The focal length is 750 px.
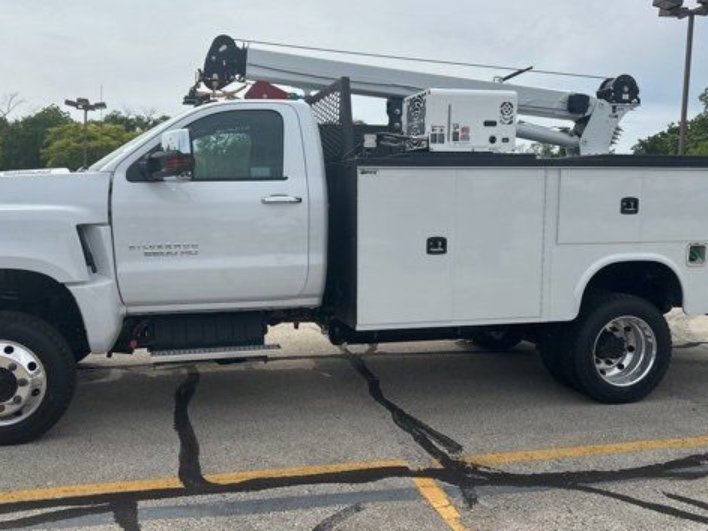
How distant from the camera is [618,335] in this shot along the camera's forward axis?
19.7 feet

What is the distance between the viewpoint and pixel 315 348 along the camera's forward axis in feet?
25.8

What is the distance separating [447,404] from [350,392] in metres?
0.81

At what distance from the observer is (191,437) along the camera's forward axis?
5.04 meters

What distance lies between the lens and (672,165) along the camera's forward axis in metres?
5.84

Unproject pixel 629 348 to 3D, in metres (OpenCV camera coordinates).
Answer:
(2.19, 0.66, 6.08)

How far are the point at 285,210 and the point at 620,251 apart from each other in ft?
8.50

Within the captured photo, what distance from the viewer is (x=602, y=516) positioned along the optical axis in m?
3.91

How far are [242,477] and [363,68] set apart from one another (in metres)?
4.70

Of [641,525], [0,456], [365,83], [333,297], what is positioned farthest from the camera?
[365,83]

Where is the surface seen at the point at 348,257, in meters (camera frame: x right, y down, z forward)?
(-0.04, -0.06, 5.42)

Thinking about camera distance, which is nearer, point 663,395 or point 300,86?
point 663,395

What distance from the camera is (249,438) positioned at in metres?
5.03

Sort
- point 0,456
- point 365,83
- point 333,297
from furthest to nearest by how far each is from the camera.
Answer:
point 365,83, point 333,297, point 0,456

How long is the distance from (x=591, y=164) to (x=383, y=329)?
1.99m

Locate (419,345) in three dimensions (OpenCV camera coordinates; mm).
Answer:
(696, 859, 8105)

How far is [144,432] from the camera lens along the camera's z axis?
5.13 meters

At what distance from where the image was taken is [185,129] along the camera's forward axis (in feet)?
16.3

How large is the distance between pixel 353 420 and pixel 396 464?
0.89 m

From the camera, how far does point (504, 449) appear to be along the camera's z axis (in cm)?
492

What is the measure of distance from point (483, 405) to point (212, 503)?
258 centimetres

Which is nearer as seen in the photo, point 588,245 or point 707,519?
point 707,519

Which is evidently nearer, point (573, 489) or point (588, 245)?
point (573, 489)
